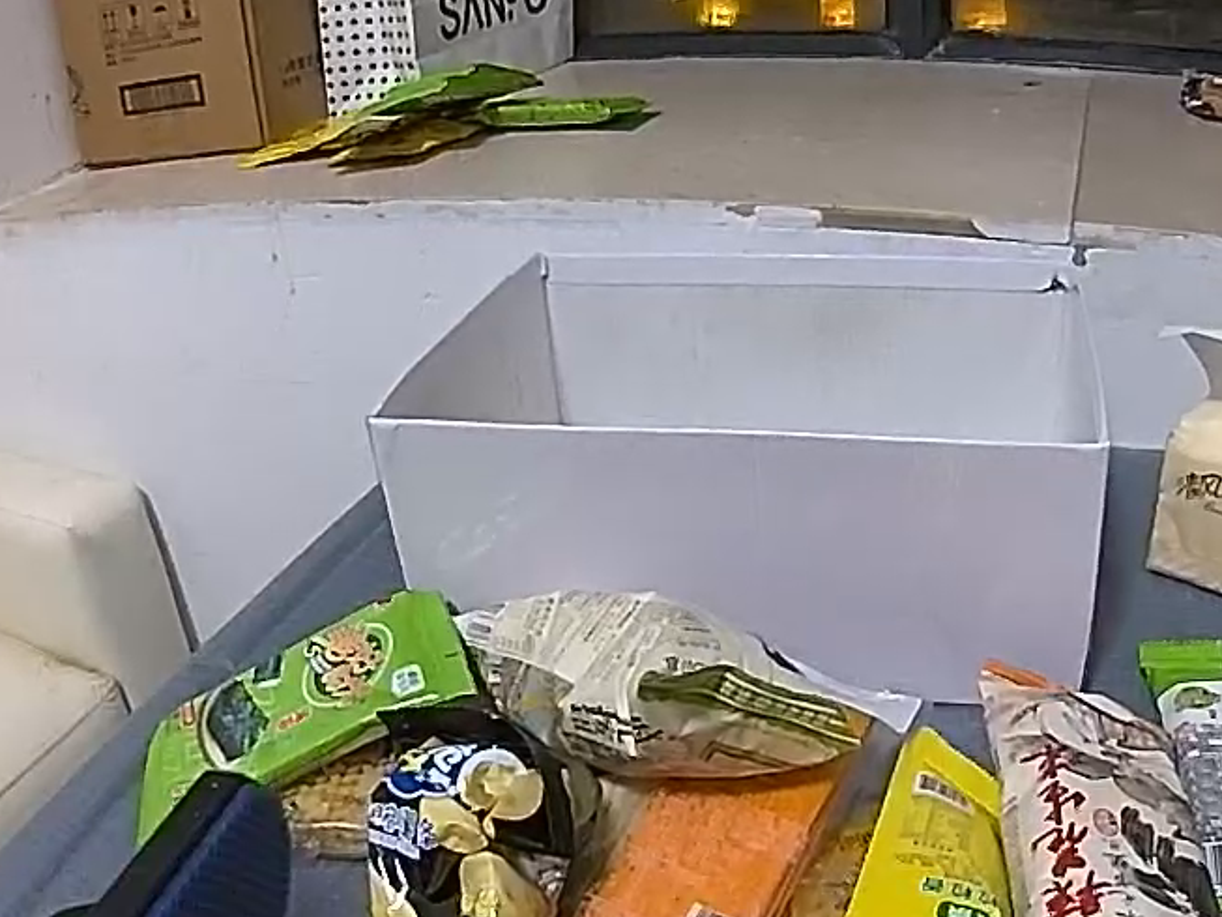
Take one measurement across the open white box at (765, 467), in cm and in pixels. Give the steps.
True size ≈ 28.1 cm
Opposite edges: (369, 424), (1105, 504)
Size in pixels = √((1105 − 369)² + (504 − 424)²) = 740 px
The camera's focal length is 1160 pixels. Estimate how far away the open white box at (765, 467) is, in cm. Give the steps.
Distance = focal length × true size / size in pixels = 1160 × 28.1 / 740 = 44.0 cm
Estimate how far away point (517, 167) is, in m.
0.761
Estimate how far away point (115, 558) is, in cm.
89.4
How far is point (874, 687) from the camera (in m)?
0.455
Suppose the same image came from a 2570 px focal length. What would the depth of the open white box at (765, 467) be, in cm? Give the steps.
Distance = focal length × true size / size in pixels = 2570 × 28.1 / 740 = 97.6 cm
